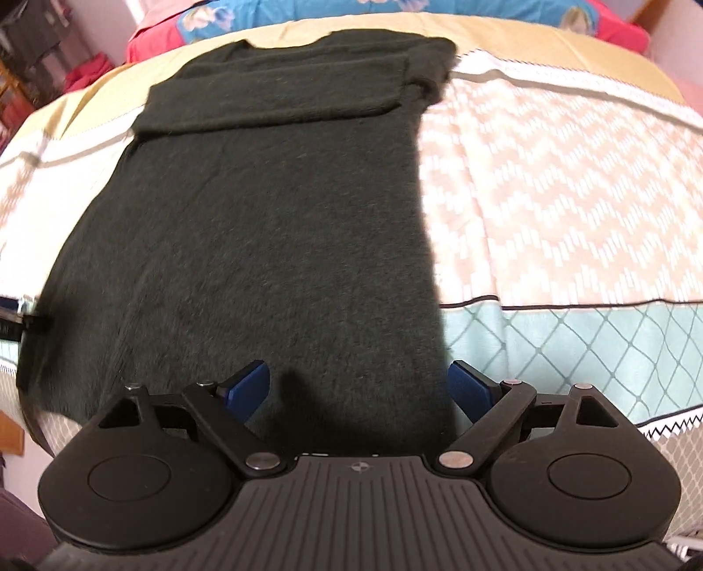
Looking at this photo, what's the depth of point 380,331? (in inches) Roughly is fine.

7 inches

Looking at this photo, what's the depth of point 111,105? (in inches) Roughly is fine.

16 inches

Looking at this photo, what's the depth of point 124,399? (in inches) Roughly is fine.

3 inches

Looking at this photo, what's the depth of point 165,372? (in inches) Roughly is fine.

7 inches

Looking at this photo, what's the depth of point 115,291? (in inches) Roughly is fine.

8 inches

